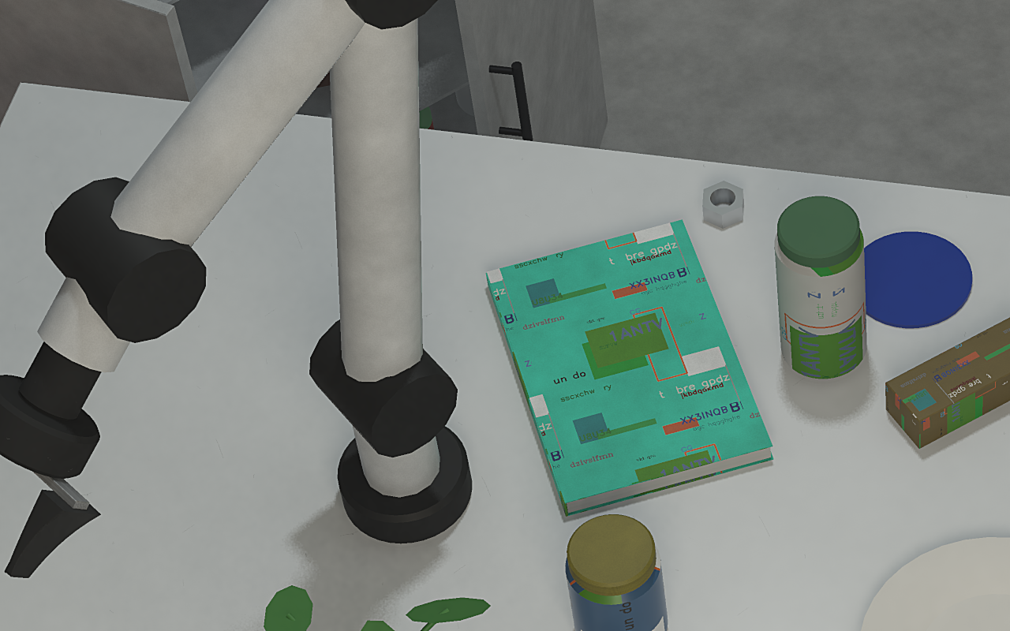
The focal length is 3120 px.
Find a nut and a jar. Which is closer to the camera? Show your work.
Nut: pixel (721, 196), depth: about 252.8 cm
Jar: pixel (615, 576), depth: about 219.0 cm
Depths: 219.0 < 252.8
Closer: jar
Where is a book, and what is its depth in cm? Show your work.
Position in the image: (627, 367)
Endpoints: (526, 400), (726, 333)
Apparent span = sqrt((726 - 526)^2 + (400 - 333)^2) = 211 px
Physical span: about 16.6 cm
Depth = focal length * physical span / apparent span = 3120 * 16.6 / 211 = 245.5 cm
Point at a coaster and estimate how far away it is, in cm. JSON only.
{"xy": [914, 279], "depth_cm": 245.6}
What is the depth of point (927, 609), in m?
2.256
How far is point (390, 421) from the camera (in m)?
2.239
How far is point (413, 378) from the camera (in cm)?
222.7
